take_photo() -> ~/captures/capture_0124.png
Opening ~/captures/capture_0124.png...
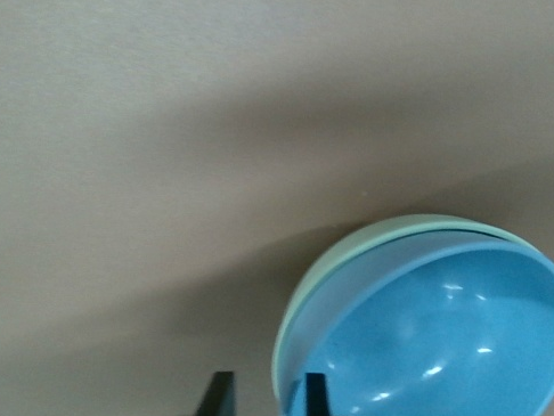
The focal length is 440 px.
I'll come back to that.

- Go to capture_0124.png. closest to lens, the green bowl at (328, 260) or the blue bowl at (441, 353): the green bowl
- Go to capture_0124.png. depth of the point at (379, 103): 20.6 cm
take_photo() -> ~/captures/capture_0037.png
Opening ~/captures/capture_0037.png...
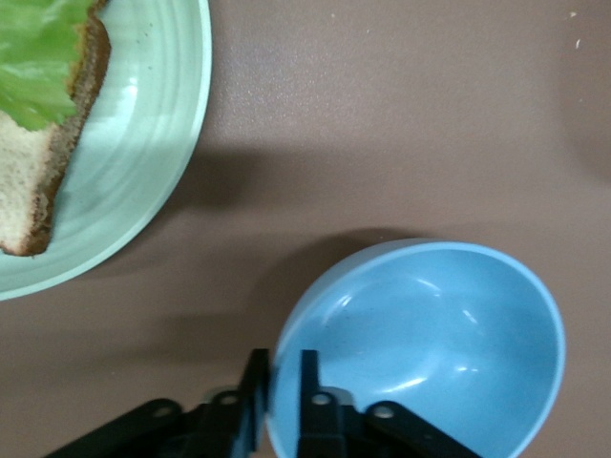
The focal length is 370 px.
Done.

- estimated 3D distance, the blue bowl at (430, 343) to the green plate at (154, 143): 16.5 cm
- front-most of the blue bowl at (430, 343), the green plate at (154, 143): the green plate
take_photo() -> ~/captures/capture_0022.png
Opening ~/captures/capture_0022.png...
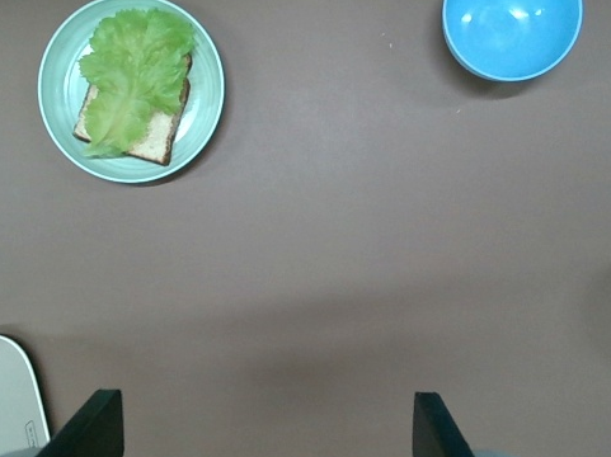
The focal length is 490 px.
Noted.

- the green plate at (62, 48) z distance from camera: 52.2 cm
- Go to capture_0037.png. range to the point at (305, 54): 16.6 cm
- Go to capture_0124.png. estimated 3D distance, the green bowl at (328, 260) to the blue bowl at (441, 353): 8.7 cm
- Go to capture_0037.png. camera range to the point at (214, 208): 17.6 cm
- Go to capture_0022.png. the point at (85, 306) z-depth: 55.1 cm
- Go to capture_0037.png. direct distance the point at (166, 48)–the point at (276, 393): 14.4 cm
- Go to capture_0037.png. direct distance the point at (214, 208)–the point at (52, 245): 6.9 cm
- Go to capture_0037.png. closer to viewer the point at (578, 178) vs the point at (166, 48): the point at (166, 48)
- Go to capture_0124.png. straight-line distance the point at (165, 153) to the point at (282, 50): 7.0 cm
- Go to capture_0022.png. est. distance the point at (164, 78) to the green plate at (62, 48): 12.7 cm
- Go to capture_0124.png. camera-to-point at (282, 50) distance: 19.8 cm
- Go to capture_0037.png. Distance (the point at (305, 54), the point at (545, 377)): 18.4 cm
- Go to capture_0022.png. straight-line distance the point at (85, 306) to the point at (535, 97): 54.4 cm
